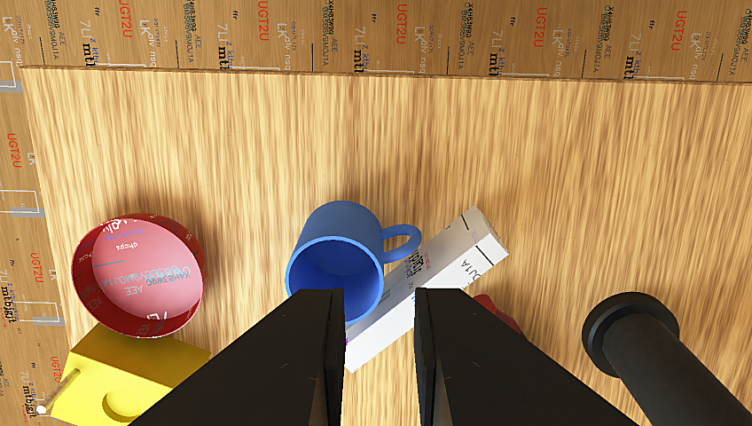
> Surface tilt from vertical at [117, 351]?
0°.
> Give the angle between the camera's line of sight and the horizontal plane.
72°.
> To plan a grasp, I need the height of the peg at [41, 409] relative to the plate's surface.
2.0 in.
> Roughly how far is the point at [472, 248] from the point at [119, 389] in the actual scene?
13.6 in.
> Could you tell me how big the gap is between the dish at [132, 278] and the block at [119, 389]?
0.4 in.
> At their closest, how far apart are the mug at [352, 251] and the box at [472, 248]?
0.6 in.
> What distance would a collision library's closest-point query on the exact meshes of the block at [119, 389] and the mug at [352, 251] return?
5.9 in.
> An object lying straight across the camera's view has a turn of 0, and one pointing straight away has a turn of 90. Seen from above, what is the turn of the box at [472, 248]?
41°.
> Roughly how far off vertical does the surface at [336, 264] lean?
90°.
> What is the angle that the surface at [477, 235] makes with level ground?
90°.
